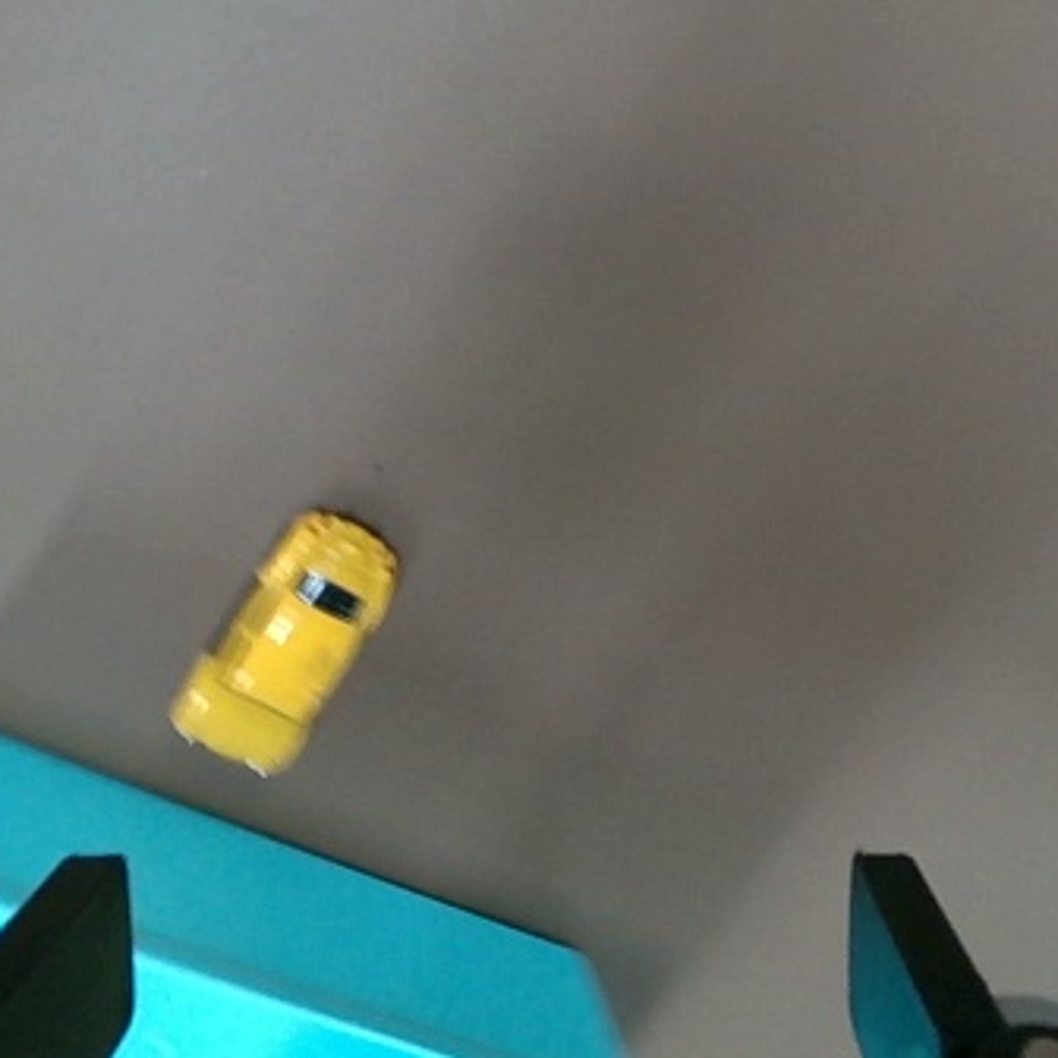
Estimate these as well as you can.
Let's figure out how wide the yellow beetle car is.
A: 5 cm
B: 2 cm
A: 5 cm
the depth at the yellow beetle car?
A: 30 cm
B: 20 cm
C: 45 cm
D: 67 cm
C: 45 cm
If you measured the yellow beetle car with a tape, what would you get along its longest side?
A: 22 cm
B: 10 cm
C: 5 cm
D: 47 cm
B: 10 cm
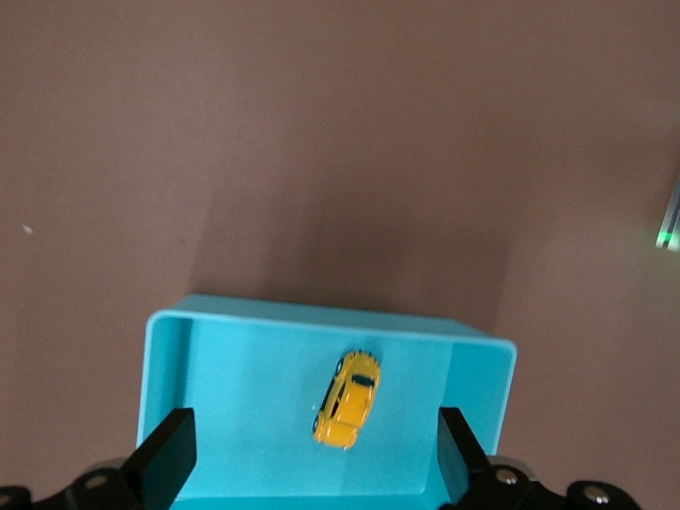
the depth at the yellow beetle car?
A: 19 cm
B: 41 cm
B: 41 cm
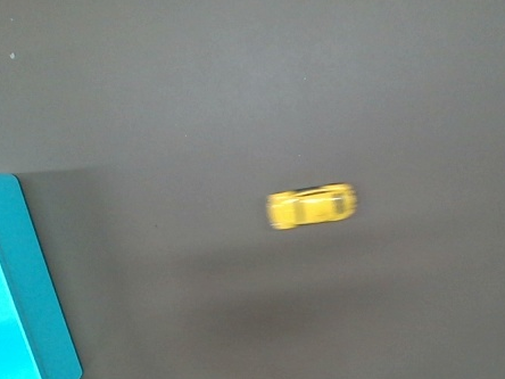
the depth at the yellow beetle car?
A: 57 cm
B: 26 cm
A: 57 cm
